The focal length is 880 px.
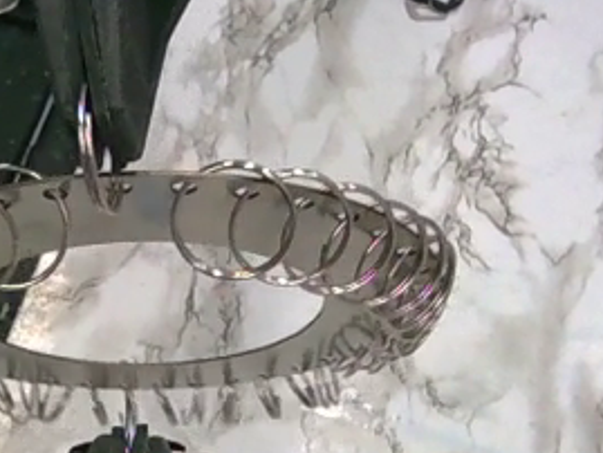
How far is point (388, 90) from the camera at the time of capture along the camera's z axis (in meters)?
0.510

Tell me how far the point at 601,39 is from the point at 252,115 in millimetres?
211

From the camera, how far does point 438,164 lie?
0.492 metres

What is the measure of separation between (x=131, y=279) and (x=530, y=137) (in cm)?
23.1

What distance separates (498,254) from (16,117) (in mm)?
263

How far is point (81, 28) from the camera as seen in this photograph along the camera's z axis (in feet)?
0.458

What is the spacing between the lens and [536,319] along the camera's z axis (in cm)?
45.8

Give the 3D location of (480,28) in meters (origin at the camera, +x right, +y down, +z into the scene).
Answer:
(0.100, -0.111, 0.540)

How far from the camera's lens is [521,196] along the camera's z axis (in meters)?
0.491

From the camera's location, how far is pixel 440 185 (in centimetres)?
48.6

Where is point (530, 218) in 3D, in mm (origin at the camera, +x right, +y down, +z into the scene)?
(117, -2, 485)

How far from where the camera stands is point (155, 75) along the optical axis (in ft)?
0.501

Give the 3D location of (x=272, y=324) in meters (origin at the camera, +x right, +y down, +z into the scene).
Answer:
(-0.015, 0.048, 0.434)

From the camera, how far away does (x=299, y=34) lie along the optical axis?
0.519 metres

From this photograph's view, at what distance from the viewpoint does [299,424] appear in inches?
16.17
